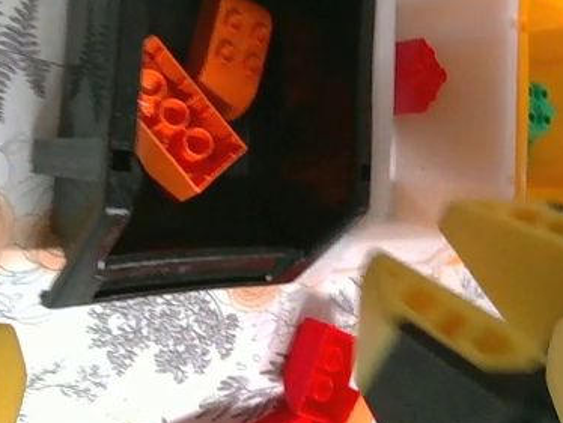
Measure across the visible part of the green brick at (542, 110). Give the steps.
True span ≈ 3.1 cm
Edges: (542, 85), (542, 136)
Span in the image = 136 - 85 = 51 px
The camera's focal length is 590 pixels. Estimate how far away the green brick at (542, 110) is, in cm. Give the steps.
Depth = focal length * true span / span in the image = 590 * 3.1 / 51 = 35.9 cm
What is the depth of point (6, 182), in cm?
23.4
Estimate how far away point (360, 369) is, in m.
0.178
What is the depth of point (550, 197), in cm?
42.5
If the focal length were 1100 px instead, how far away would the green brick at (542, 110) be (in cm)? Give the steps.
Depth = focal length * true span / span in the image = 1100 * 3.1 / 51 = 66.9 cm
